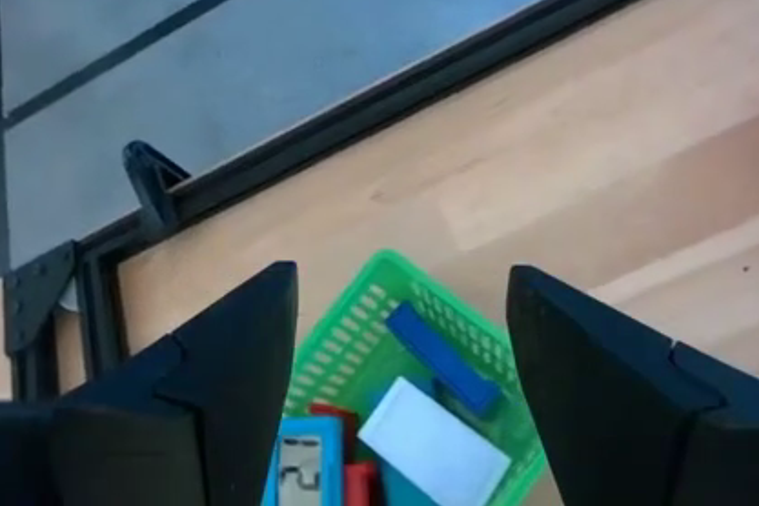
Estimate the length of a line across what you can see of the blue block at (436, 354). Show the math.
Actual span ≈ 6.2 cm
Edge pixels: (393, 313), (492, 407)
Span in pixels = √((492 - 393)² + (407 - 313)²) = 137 px
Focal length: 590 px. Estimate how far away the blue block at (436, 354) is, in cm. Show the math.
Distance = focal length × actual span / span in pixels = 590 × 6.2 / 137 = 26.7 cm
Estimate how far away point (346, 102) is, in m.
0.384
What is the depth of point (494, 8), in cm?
142.1
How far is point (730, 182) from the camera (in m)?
0.300
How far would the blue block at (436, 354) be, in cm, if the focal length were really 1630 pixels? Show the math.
Distance = focal length × actual span / span in pixels = 1630 × 6.2 / 137 = 73.8 cm
